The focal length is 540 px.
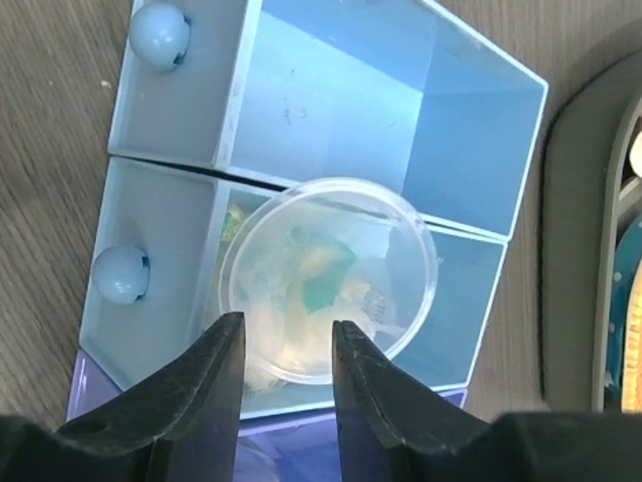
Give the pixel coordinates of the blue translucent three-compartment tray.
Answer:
[458,114]

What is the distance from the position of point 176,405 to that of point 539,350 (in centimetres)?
47.9

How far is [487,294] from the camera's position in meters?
0.259

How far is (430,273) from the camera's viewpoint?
7.14 inches

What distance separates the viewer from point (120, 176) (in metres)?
0.187

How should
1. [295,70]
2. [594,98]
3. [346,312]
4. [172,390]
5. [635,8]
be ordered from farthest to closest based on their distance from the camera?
[635,8]
[594,98]
[295,70]
[346,312]
[172,390]

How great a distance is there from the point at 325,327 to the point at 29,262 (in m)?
0.106

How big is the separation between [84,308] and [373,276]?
0.111 metres

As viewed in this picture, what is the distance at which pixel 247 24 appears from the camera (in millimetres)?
137

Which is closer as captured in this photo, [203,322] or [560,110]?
[203,322]

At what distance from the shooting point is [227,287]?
0.154 metres

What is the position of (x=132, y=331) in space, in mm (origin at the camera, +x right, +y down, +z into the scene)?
(-61, 29, 169)

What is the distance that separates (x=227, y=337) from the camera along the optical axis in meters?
0.120

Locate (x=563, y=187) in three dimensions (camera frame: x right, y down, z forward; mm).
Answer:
(176, -39, 400)

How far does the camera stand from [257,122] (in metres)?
0.230

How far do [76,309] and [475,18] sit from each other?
10.68 inches

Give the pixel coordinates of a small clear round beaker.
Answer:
[383,265]

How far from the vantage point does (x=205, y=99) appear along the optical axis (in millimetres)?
147
